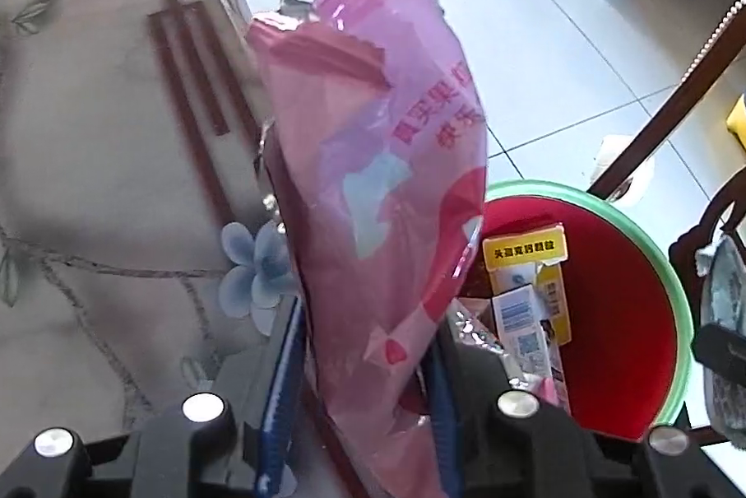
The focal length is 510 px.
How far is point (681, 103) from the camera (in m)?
0.44
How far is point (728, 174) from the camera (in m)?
1.37
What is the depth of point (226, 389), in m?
0.09
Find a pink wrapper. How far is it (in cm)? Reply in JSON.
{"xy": [372, 90], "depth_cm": 8.5}
